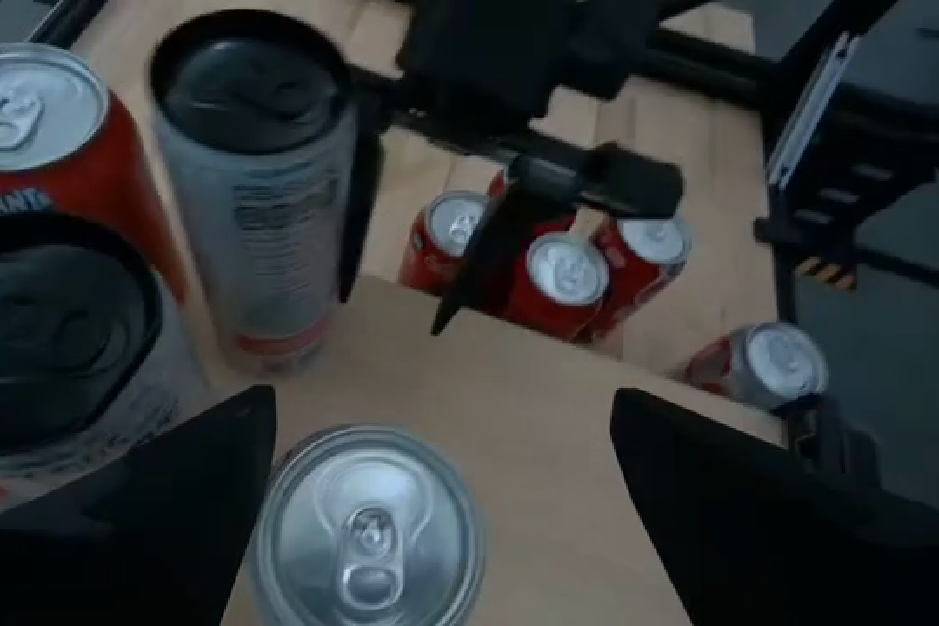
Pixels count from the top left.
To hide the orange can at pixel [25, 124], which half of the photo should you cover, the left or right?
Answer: left
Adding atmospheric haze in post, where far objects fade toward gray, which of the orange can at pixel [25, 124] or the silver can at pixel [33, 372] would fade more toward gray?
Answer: the orange can
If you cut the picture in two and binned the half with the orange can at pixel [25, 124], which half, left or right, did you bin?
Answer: left
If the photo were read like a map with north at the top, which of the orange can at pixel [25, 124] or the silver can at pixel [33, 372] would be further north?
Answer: the orange can
